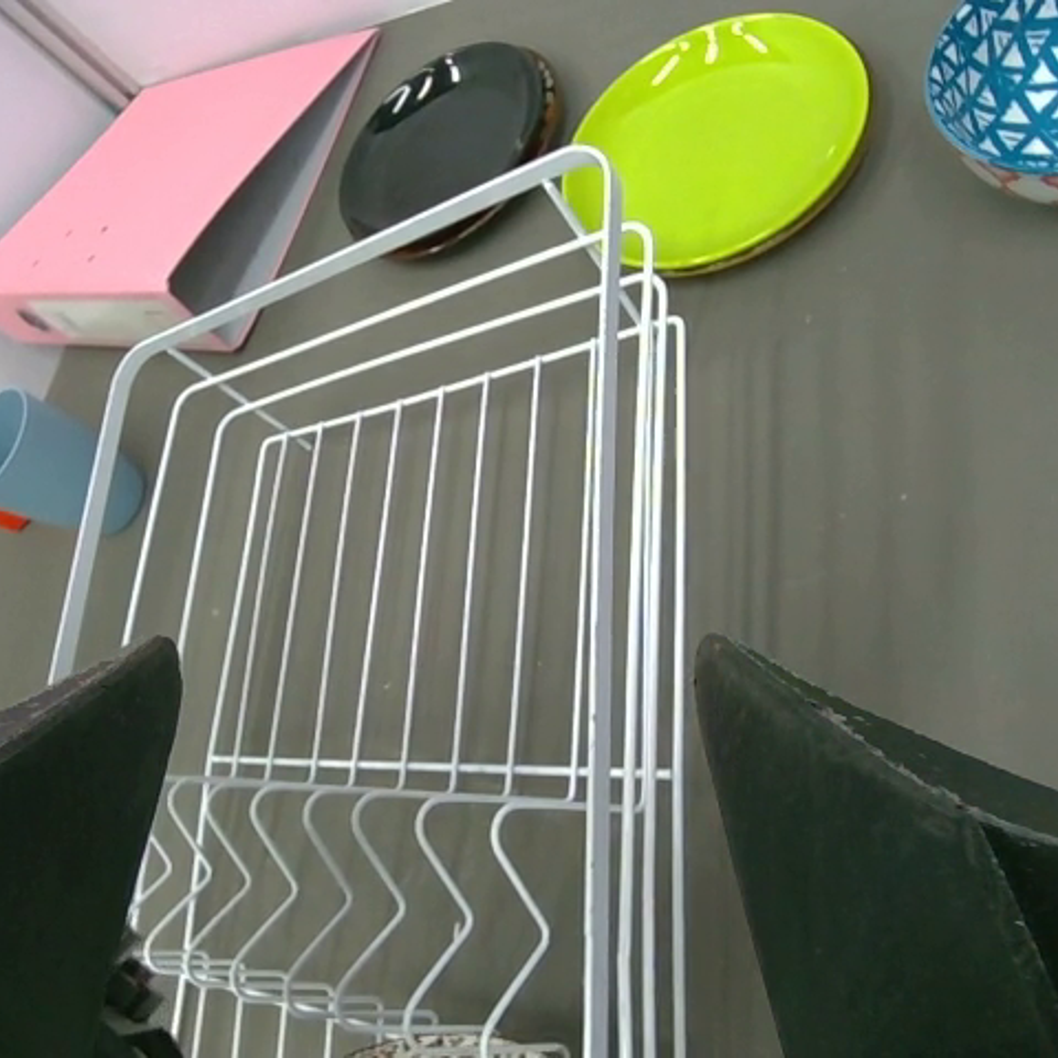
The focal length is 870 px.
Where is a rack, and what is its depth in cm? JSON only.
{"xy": [411, 538], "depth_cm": 46.9}
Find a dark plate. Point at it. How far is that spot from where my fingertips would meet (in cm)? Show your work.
Where the fingertips would meet: at (436, 653), depth: about 14.9 cm
Dark plate: at (474, 115), depth: about 54.5 cm
Forward = object depth - fingertip depth = 54.5 - 14.9 = 39.6 cm
Right of the fingertips: about 1.4 cm
Down from the fingertips: about -28.7 cm
Straight-line distance = sqrt(forward^2 + right^2 + down^2) = sqrt(39.6^2 + 1.4^2 + (-28.7)^2) = 48.9 cm
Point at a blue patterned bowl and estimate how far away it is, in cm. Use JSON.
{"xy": [1043, 89], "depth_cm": 35.3}
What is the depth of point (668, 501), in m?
0.395
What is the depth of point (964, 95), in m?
0.347
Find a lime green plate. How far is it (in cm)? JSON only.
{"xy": [730, 133], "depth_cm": 43.8}
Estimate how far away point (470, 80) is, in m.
0.557
